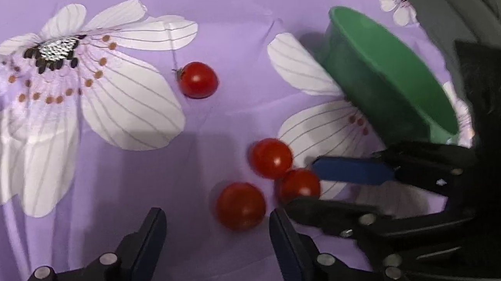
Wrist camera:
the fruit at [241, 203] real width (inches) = 1.1
